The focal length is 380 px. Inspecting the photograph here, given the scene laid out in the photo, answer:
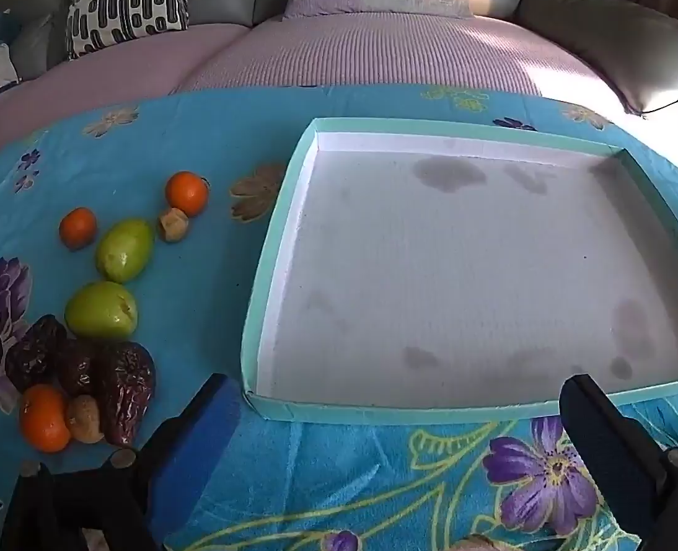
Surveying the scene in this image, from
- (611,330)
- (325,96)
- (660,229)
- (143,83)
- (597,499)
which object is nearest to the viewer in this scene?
(597,499)

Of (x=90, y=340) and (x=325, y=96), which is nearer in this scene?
(x=90, y=340)

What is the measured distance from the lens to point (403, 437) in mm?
165

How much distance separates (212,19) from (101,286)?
0.944 metres

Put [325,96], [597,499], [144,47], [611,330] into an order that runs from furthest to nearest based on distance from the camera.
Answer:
[144,47], [325,96], [611,330], [597,499]

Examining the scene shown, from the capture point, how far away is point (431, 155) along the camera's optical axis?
300 mm

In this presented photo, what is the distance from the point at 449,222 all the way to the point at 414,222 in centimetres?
2.4

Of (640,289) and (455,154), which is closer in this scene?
(640,289)

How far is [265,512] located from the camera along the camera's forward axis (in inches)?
5.63

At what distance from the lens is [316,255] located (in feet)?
0.776

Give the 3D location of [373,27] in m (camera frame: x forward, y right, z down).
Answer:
(0.553, 0.044, -0.426)

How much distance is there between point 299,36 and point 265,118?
0.299m

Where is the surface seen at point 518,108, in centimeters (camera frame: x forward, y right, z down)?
(36.9, 20.0, -19.3)

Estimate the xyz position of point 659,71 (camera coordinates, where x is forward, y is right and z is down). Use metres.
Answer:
(0.380, 0.501, -0.336)

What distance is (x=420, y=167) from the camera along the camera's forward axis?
0.290 metres

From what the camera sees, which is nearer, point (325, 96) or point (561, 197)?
point (561, 197)

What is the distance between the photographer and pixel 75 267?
0.806 ft

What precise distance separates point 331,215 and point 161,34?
827 mm

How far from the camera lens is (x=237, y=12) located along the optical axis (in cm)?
82.3

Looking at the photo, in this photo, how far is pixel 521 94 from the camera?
0.398 meters

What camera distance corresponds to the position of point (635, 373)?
16.6 cm

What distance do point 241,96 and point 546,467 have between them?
1.479 feet

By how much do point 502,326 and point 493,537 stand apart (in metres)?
0.114
